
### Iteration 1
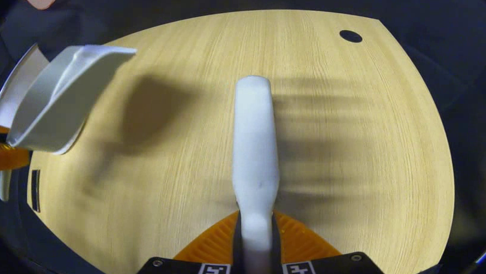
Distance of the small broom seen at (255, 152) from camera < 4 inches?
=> nope
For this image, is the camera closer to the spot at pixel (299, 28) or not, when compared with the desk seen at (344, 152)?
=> nope

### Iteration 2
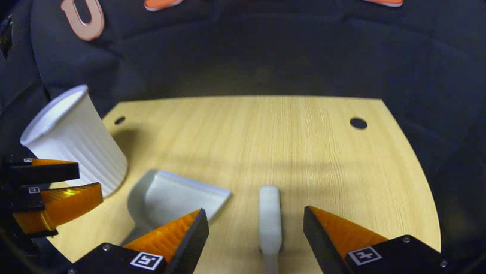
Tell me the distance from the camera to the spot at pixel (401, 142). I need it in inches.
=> 14.8 inches
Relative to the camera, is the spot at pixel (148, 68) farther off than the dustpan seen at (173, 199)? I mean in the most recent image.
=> yep
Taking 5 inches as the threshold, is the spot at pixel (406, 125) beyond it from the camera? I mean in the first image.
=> yep
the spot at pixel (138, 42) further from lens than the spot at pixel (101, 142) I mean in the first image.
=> yep
